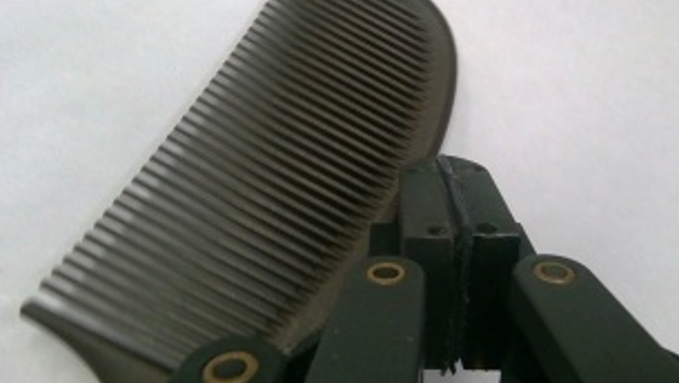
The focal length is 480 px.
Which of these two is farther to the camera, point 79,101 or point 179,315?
point 79,101

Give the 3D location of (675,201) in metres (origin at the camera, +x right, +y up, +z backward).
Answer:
(0.091, -0.003, -0.121)

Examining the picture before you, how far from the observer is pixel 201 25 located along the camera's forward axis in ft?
0.391

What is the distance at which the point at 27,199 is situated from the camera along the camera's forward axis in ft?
0.341

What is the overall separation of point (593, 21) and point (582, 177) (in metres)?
0.049

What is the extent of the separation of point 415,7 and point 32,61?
0.296ft

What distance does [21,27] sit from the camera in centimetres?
11.4

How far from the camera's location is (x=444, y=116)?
118 mm

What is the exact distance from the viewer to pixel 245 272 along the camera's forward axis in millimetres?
94

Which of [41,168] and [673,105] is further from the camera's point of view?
[673,105]

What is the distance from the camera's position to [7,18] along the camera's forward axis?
0.114 metres

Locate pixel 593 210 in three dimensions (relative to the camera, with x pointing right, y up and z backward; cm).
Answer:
(6.5, -0.5, -11.7)

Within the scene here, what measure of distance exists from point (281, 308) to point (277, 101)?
0.159 feet

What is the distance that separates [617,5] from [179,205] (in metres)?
0.134

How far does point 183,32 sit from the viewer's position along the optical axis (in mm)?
118

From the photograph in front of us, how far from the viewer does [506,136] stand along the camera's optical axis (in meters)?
0.120

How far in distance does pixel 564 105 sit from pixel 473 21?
3.4 cm

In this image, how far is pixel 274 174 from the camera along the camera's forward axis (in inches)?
3.98

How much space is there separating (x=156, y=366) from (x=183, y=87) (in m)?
0.060

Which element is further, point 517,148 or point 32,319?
point 517,148

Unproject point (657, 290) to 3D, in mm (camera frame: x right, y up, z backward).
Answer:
(80, -25, -114)
